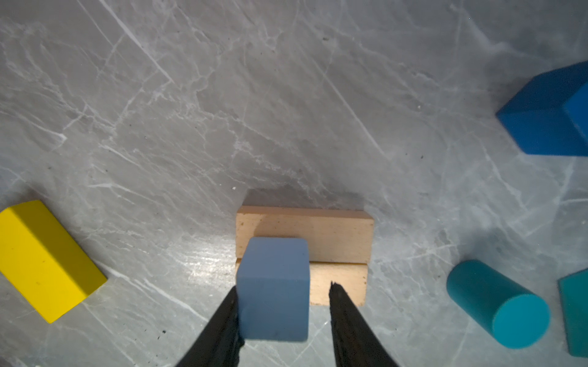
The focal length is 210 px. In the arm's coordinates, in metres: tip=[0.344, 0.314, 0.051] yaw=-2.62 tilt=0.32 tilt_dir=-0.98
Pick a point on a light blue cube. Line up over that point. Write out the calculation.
Light blue cube: at (273, 286)
Where the gripper would land: (285, 295)
Offset right in the image: about -0.005 m
Offset up in the image: about 0.014 m
Image right, in the arm's axes = (cos(yaw), sin(yaw)) = (cos(-2.62), sin(-2.62)) = (-0.867, -0.498)
Image up, in the arm's axes = (-sin(yaw), cos(yaw)) = (0.498, -0.867)
Move = offset right * image right + offset up * image up = -0.005 * (-0.867, -0.498) + 0.014 * (0.498, -0.867) = (0.011, -0.010) m
Target = tip + move = (0.344, 0.314) + (0.011, -0.010) = (0.355, 0.304) m
Length of the move = sqrt(0.011^2 + (-0.010)^2) = 0.015 m
Lined up to begin with (within 0.02 m)? 0.015 < 0.02, so yes
